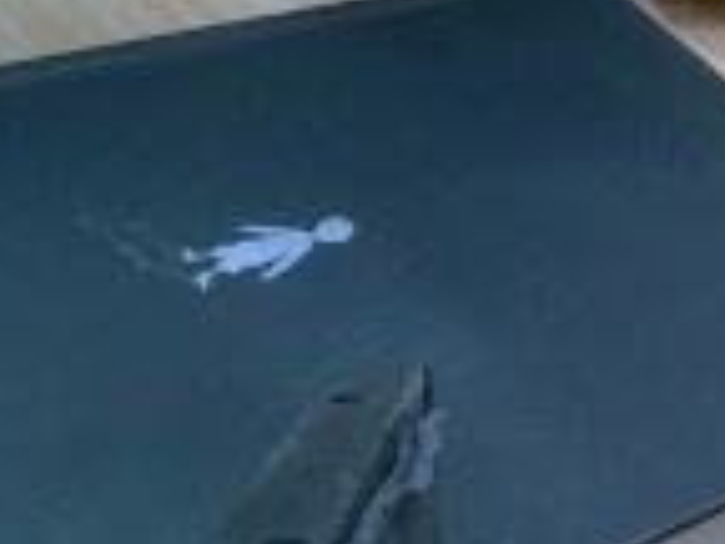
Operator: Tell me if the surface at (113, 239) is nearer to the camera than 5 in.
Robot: No.
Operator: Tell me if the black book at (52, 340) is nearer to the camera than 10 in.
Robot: Yes.
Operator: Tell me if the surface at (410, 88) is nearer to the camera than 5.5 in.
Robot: No.
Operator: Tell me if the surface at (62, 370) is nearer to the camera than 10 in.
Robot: Yes.
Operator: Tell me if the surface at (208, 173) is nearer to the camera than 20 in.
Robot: Yes.
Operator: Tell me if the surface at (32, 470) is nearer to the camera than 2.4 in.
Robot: No.
